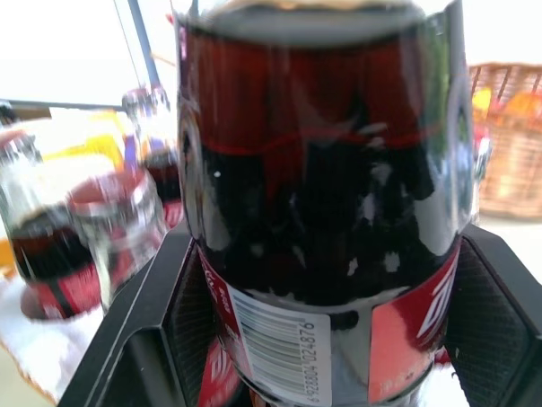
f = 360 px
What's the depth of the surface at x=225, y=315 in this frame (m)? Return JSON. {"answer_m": 0.065}
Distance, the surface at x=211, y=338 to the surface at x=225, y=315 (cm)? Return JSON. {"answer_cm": 1.4}
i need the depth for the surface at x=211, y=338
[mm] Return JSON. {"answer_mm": 76}
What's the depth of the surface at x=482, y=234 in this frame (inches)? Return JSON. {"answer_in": 2.8}
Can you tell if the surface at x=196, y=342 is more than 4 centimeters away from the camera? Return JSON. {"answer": true}
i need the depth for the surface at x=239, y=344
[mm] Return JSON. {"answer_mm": 66}
